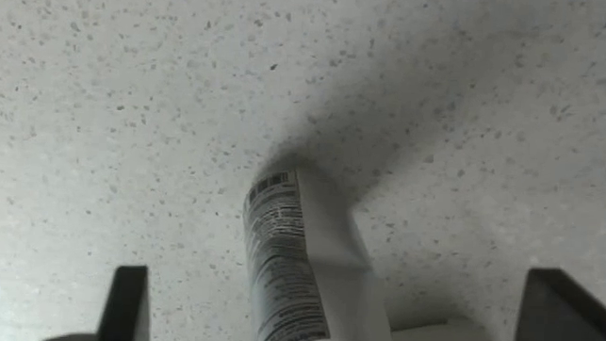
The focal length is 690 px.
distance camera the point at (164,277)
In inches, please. 16 in
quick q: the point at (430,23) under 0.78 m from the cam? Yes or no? yes
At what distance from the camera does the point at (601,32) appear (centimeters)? 37 cm
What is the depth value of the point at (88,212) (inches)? 15 in
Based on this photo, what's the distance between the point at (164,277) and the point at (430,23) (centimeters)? 20 cm
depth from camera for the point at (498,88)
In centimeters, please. 38 cm
